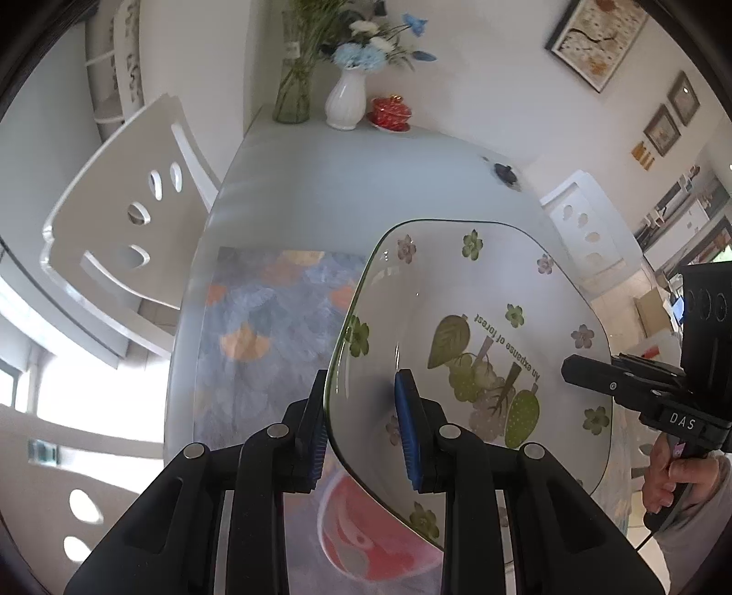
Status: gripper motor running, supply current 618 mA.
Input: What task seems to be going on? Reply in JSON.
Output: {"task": "handling a plate with grippers above a table"}
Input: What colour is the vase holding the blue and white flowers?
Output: The vase is white.
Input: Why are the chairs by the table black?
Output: The chairs by the table are not black; they are white.
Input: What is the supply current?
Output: The supply current is 618 mA.
Input: Who's farther from the camera here, the rounded-square white plate at (476,347) or the spot at pixel (342,156)?
Output: the spot at pixel (342,156)
Input: Distance from camera to the spot at pixel (182,272) minus distance to the floral mat at (270,320): what is it?
Output: 6.3 centimetres
Input: Compared to the pink bowl at (366,536), how much farther from the lens is the red lidded cup at (389,109)?
Output: 31.8 centimetres
